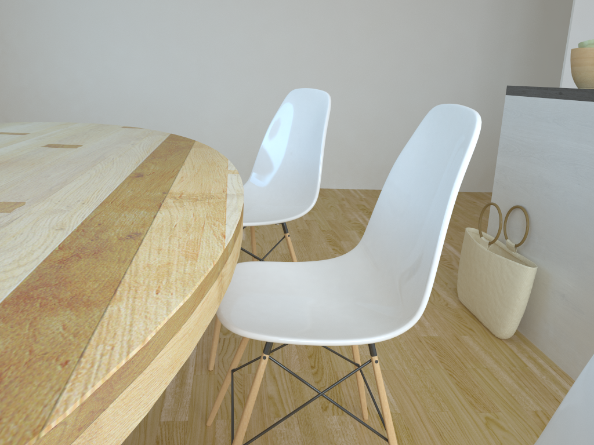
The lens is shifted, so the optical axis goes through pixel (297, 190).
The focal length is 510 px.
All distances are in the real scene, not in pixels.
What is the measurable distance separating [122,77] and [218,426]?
3.31 m

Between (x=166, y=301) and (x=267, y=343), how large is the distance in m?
0.58

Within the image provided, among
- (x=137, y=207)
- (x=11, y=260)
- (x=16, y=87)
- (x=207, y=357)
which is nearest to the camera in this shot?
(x=11, y=260)

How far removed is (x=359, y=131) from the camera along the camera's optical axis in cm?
442

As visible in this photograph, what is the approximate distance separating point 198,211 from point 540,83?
4.48 metres

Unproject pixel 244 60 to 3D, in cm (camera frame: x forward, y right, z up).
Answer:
(417, -43, 105)

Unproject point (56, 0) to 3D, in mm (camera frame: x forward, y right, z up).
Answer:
(3897, -1825, 1443)

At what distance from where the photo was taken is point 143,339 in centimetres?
41

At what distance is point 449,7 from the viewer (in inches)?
168

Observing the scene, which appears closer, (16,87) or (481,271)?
(481,271)

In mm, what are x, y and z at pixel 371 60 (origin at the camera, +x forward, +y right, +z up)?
(4294, 623, 1085)

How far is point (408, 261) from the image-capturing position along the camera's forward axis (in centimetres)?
110

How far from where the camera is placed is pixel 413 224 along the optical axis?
1144 millimetres

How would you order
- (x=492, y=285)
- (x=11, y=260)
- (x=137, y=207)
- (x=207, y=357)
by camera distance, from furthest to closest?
(x=492, y=285), (x=207, y=357), (x=137, y=207), (x=11, y=260)

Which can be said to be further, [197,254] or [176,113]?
[176,113]

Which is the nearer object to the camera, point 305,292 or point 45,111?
point 305,292

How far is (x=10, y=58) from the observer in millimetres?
3949

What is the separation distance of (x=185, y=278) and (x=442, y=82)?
423cm

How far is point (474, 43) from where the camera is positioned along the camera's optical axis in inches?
172

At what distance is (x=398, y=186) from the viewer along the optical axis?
1238 millimetres

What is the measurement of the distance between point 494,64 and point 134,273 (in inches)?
176

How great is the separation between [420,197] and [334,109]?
3.28 metres

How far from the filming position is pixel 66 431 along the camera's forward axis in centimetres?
32
